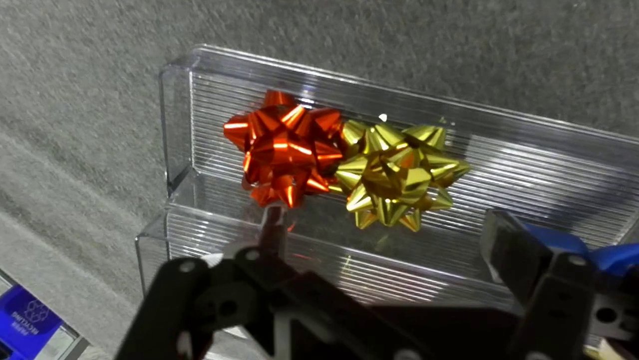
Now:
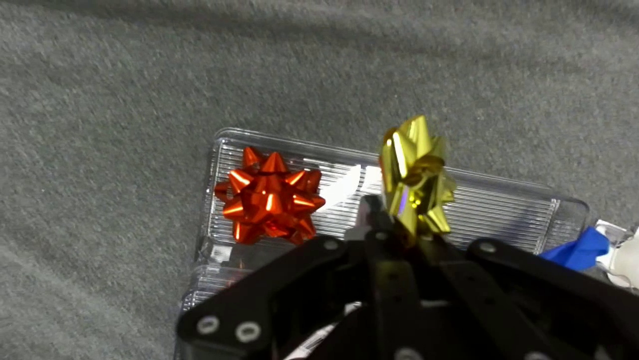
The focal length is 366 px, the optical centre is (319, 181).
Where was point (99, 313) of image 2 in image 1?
[114, 213]
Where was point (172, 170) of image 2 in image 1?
[149, 76]
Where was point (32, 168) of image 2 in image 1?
[22, 69]
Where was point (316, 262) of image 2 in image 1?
on the gripper
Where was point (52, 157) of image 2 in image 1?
[34, 58]
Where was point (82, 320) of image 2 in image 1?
[102, 216]
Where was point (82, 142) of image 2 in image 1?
[56, 41]
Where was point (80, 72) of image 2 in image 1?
out of view
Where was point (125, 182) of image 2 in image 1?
[106, 88]
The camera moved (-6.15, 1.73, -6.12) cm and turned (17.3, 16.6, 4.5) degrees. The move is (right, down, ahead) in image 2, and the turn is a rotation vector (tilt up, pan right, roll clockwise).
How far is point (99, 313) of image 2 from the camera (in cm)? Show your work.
Same point in image 1: (114, 213)
Lens distortion: small
With the camera's turn undone = (114, 213) rotated by (-17.3, -16.6, -4.5) degrees = (-82, 386)
Parallax in x = -82 - 99 = -181 px
Pixels from centre = -82 - 319 = -401 px
Depth = (focal length · move right - pixels from centre · move ahead) / parallax = (366 · (-6.15) - (-401) · (-6.12)) / (-181) = (-2250.9 - 2454.12) / (-181) = -4705.02 / (-181) = 26.0 cm
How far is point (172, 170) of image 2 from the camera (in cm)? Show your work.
Same point in image 1: (149, 76)
Lens distortion: small
With the camera's turn undone = (149, 76) rotated by (-17.3, -16.6, -4.5) degrees = (0, 201)
Parallax in x = 0 - 172 = -172 px
Pixels from centre = 0 - 319 = -319 px
Depth = (focal length · move right - pixels from centre · move ahead) / parallax = (366 · (-6.15) - (-319) · (-6.12)) / (-172) = (-2250.9 - 1952.28) / (-172) = -4203.18 / (-172) = 24.4 cm
